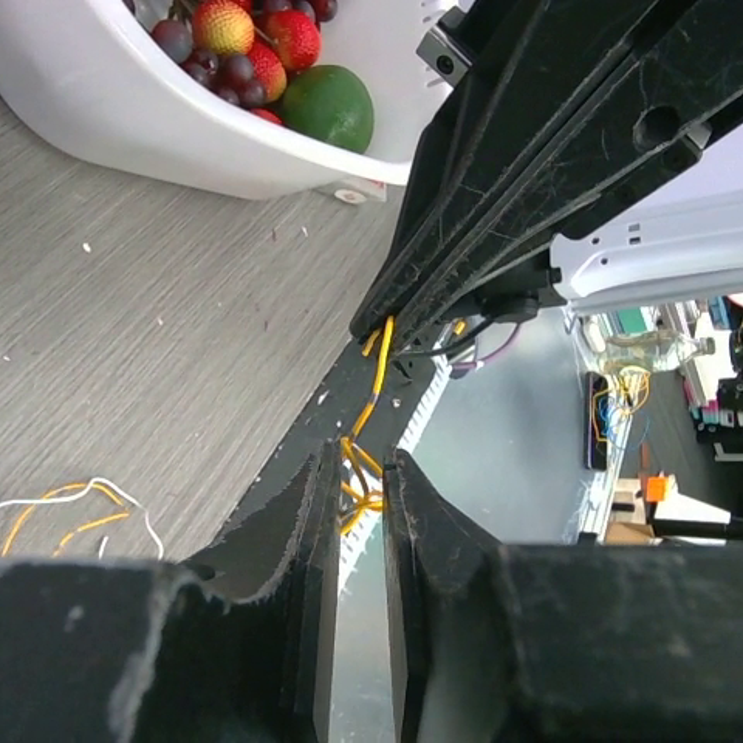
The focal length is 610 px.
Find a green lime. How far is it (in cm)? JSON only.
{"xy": [328, 101], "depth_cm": 39.8}
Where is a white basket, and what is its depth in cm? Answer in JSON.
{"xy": [78, 68], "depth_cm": 26.6}
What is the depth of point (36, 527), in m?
0.324
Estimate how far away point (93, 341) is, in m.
0.356
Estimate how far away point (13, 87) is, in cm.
30.4
